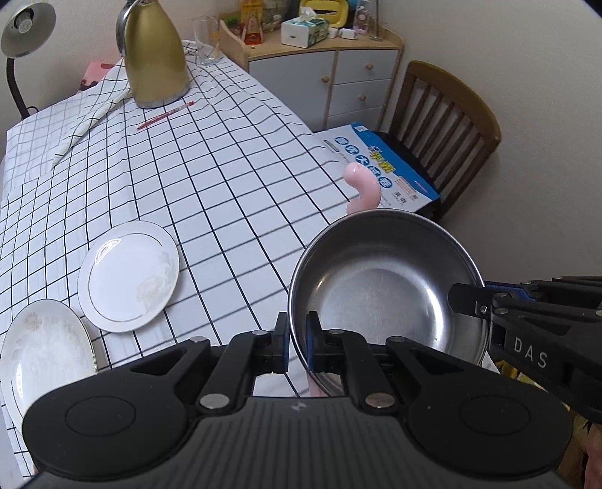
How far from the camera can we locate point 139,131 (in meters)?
0.478

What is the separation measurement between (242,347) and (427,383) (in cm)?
5.9

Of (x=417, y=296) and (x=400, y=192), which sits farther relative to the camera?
(x=400, y=192)

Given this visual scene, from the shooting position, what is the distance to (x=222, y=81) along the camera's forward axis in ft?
1.829

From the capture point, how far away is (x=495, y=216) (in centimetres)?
81.7

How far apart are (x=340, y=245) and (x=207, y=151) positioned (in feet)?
1.213

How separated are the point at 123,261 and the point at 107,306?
66mm

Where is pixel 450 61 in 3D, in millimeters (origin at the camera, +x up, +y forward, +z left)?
(630, 671, -507)

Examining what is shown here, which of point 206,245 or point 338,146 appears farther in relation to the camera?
point 338,146

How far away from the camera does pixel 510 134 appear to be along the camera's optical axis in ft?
2.052

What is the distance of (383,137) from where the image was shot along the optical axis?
1.001 m

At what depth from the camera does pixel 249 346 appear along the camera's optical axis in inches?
3.57

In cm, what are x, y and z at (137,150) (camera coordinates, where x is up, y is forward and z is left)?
(19.2, 44.7, 30.4)

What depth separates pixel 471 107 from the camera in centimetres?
65.9

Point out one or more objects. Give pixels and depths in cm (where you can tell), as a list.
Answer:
- gold jug (156, 56): 43.0 cm
- red pen (166, 115): 50.3 cm
- glass (207, 47)
- steel bowl (384, 286): 18.3 cm
- checked tablecloth (211, 181): 41.5 cm

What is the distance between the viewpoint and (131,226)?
35.0 centimetres

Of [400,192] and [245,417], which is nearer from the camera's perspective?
[245,417]

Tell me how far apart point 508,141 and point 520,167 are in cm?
8.8
